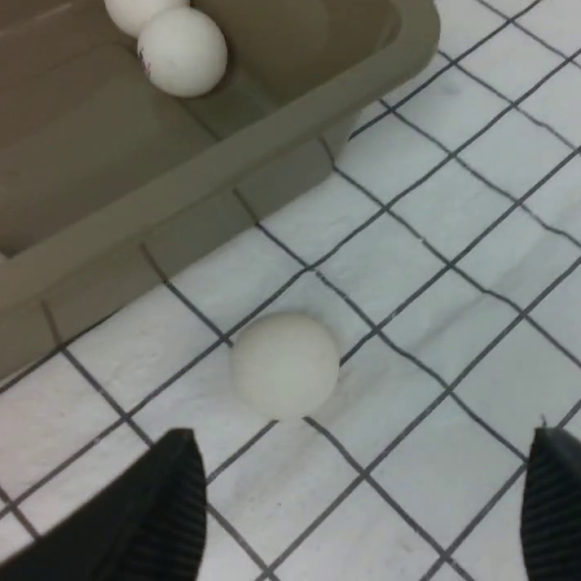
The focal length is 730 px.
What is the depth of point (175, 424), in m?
0.28
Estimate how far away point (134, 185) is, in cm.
32.6
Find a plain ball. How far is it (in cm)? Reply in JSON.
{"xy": [286, 349], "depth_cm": 26.0}
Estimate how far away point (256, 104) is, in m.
0.36
